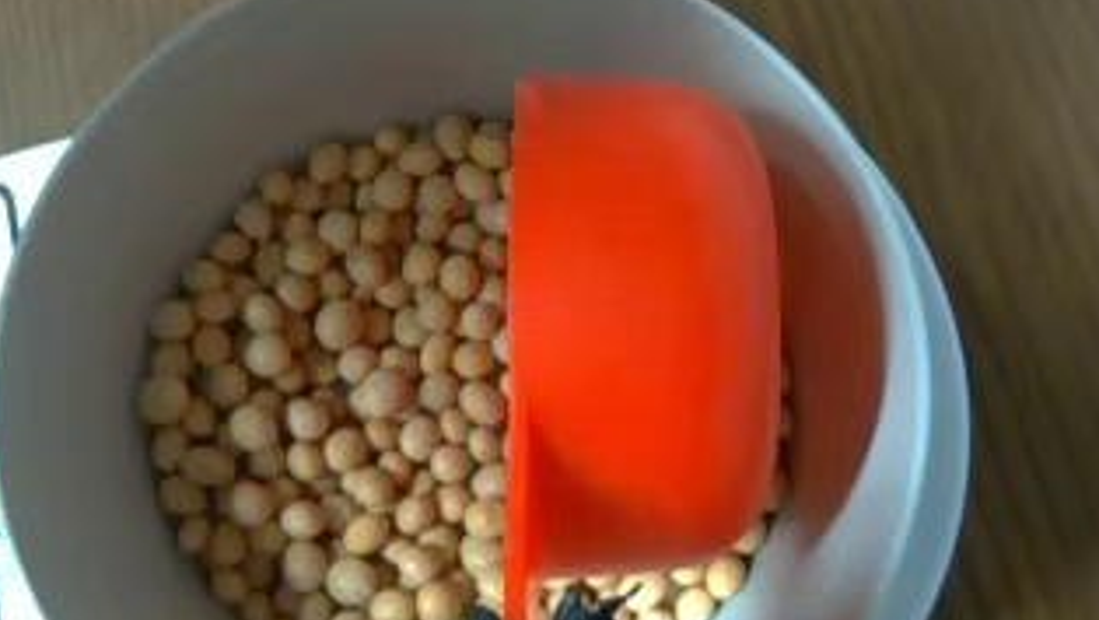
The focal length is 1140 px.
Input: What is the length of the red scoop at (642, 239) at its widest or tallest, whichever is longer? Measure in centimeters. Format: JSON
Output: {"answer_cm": 5.8}
